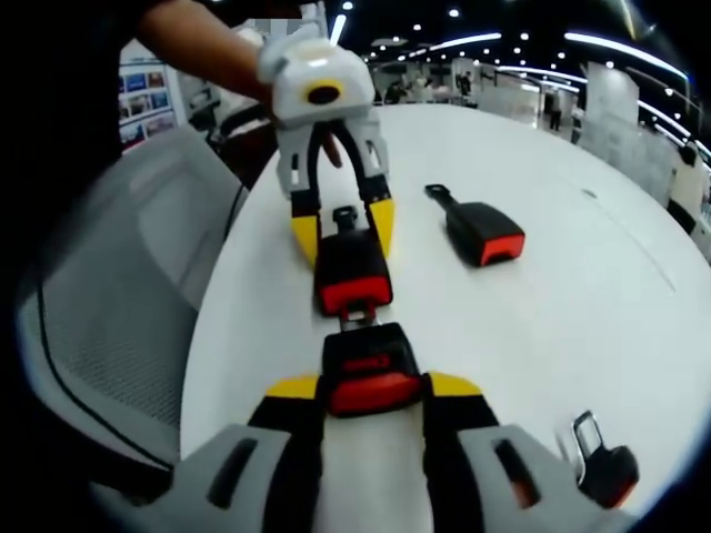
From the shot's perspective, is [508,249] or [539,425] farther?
[508,249]

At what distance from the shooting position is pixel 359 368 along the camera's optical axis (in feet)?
0.357

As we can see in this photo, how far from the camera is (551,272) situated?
6.43 inches

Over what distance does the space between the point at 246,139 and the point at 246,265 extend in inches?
39.90

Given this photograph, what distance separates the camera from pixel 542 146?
1.618 feet

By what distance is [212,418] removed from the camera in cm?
11.2

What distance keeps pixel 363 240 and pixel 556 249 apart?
0.197m

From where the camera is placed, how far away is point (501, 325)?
0.139 metres

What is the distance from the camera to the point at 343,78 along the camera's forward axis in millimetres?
118

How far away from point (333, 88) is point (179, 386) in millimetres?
268

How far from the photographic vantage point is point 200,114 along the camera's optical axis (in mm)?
1424

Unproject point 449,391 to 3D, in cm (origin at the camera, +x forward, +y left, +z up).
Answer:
(8.5, -3.5, -4.9)

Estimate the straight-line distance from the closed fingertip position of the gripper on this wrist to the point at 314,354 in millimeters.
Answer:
42

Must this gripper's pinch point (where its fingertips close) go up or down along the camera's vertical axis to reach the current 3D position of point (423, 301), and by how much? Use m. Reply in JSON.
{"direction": "up", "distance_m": 0.042}

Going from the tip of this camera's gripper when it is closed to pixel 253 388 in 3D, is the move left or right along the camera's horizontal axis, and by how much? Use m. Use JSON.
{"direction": "left", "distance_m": 0.077}

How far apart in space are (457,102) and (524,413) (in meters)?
5.557

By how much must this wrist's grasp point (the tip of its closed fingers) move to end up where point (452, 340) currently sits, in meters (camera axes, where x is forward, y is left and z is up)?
(0.013, -0.052, 0.019)

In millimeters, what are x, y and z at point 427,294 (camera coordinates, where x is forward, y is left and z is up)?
(168, -46, -16)

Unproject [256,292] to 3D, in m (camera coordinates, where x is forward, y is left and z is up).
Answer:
(0.192, 0.095, -0.017)

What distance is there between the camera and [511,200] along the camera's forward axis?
25.4cm

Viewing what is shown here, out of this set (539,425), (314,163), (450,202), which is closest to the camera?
(539,425)

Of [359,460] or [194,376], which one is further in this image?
[194,376]

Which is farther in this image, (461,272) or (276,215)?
(276,215)

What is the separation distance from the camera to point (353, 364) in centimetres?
11.1

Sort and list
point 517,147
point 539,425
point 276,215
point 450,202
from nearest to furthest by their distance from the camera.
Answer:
point 539,425 → point 450,202 → point 276,215 → point 517,147

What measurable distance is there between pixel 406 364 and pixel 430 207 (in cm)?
19.5

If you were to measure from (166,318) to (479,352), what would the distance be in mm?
274
